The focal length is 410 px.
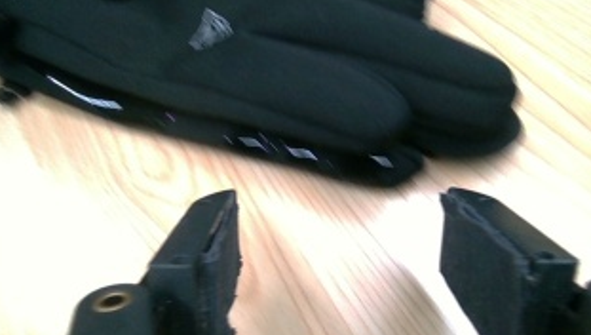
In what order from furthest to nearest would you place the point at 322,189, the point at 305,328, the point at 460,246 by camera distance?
1. the point at 322,189
2. the point at 305,328
3. the point at 460,246

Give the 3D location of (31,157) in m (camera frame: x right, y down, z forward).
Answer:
(-0.092, -0.004, 0.145)

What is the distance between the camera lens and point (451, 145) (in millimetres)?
135

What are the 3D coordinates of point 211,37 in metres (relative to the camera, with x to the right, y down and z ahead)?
(-0.028, -0.044, 0.142)

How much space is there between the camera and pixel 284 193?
133 millimetres

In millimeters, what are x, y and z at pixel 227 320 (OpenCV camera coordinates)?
(-13, 29, 78)

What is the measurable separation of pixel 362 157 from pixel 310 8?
0.174ft

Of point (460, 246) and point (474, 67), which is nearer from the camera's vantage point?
point (460, 246)

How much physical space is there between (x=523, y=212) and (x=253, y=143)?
0.09 m

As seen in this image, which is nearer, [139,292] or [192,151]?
[139,292]

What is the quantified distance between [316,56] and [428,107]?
40mm

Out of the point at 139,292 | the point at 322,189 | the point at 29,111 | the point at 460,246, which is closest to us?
the point at 139,292

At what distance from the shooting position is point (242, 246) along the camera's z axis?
124 mm

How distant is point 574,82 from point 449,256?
105 mm

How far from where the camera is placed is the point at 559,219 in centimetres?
12.3

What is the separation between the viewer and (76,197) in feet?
0.45

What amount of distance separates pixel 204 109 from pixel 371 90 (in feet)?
0.18

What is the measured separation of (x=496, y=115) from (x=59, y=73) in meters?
0.15

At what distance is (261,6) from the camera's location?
0.14 m

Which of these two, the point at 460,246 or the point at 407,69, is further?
the point at 407,69

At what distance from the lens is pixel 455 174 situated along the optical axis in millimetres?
133

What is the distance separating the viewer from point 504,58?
0.16 metres

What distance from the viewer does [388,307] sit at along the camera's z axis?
0.368 feet
